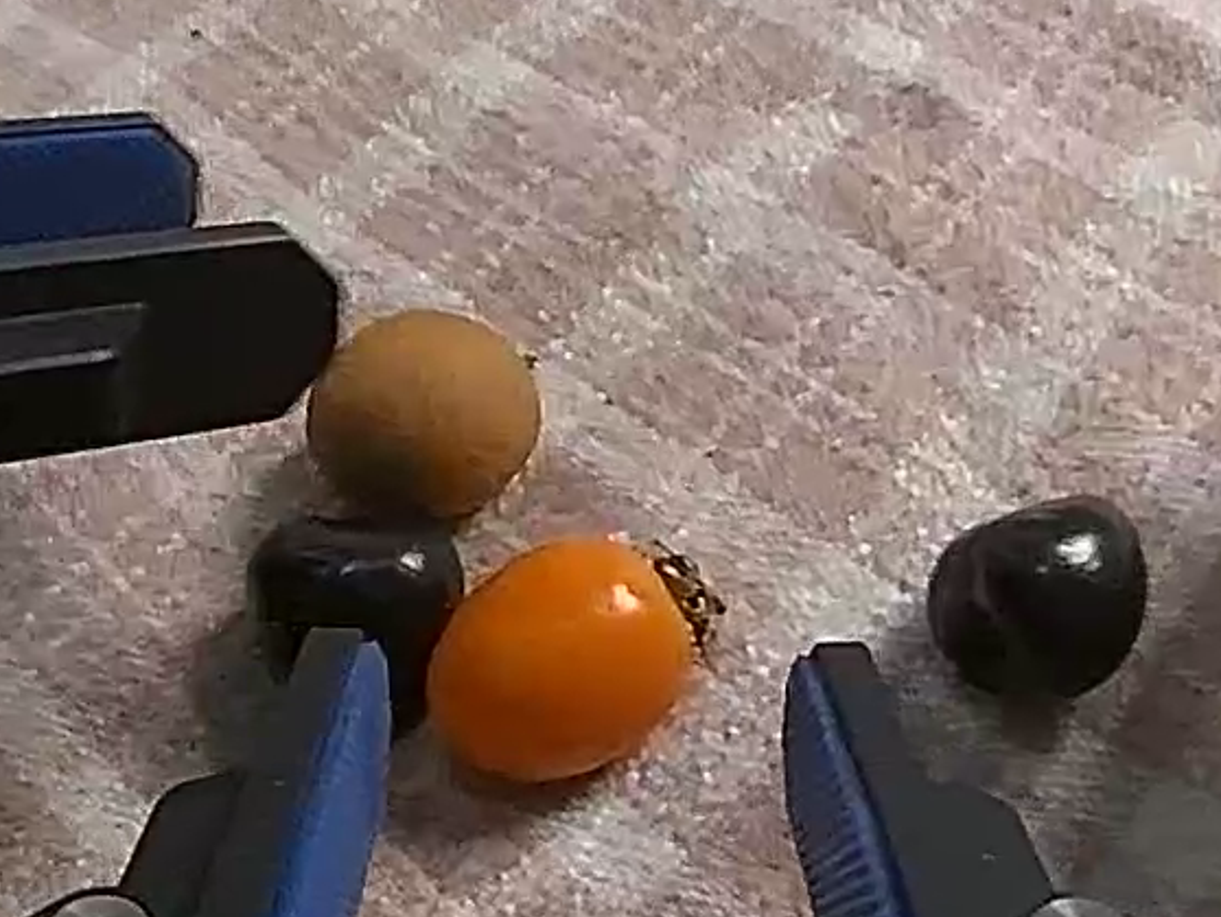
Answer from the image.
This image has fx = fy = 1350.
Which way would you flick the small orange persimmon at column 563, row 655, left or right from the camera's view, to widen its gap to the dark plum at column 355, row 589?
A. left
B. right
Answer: B
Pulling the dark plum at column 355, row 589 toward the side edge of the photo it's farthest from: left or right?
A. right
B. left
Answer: A
